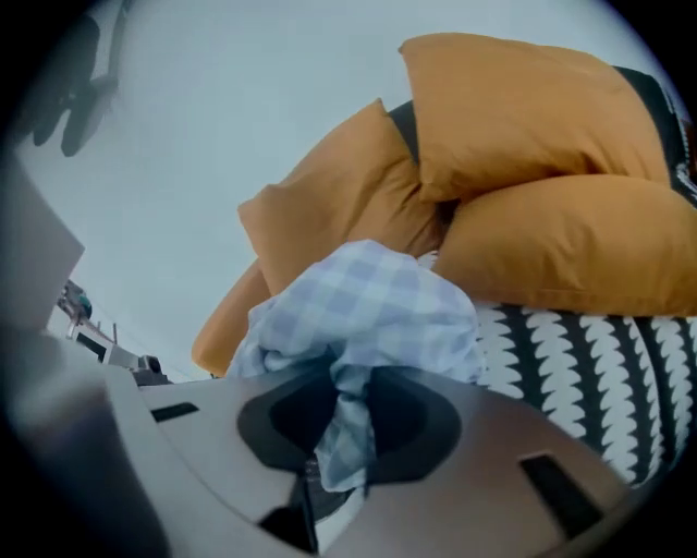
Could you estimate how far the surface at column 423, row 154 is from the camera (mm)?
173
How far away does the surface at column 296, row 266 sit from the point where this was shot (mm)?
373
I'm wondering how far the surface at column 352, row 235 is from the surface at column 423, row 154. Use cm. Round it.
18
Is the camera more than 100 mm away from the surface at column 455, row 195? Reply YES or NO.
YES
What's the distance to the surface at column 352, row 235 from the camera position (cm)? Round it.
31
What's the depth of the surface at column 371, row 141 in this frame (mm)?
264
